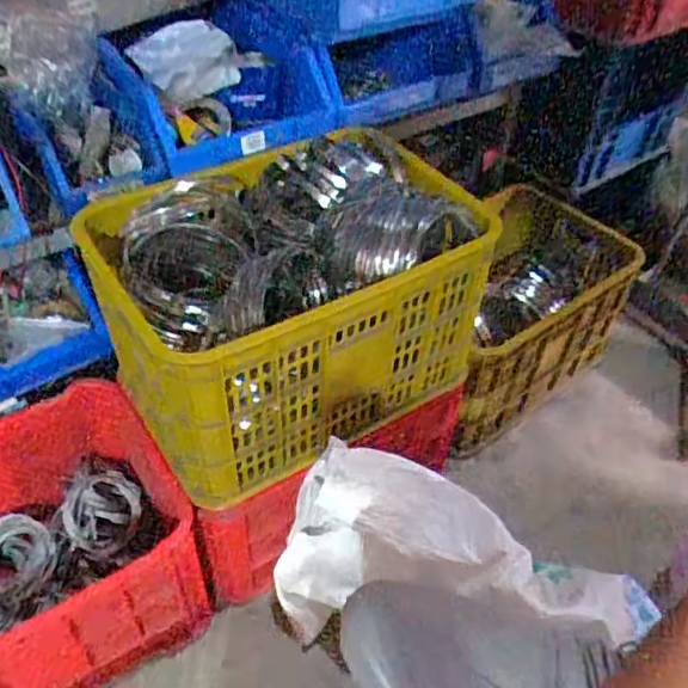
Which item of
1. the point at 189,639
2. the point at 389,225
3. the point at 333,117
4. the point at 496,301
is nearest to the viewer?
the point at 389,225

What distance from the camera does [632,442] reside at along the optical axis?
60.23 inches

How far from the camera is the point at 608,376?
5.255 feet

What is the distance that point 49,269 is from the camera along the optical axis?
1.07 meters

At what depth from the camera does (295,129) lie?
123.9 cm

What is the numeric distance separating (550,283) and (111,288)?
42.42 inches

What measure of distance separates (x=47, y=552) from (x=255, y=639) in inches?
15.73

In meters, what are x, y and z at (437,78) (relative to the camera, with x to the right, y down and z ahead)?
(0.161, -0.456, 1.148)

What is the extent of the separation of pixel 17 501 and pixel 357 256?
77.8cm

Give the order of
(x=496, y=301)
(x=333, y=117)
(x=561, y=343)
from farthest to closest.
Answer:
(x=496, y=301) → (x=561, y=343) → (x=333, y=117)

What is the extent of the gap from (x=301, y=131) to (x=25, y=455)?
2.509ft

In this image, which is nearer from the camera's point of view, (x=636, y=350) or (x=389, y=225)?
(x=389, y=225)

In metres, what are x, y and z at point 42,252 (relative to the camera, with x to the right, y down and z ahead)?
(-0.466, -0.141, 1.035)

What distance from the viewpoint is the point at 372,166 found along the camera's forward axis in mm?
987

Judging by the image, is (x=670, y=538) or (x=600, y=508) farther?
(x=600, y=508)

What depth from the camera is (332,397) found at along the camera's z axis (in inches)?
37.90

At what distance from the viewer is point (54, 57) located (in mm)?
1004

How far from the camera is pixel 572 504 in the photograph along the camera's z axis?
1448 millimetres

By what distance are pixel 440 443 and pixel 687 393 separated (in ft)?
2.11

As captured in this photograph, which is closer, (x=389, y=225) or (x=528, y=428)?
(x=389, y=225)

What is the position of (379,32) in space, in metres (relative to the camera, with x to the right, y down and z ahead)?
(0.056, -0.492, 1.058)

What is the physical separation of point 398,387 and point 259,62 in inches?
22.90

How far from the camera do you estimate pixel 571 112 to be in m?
1.37
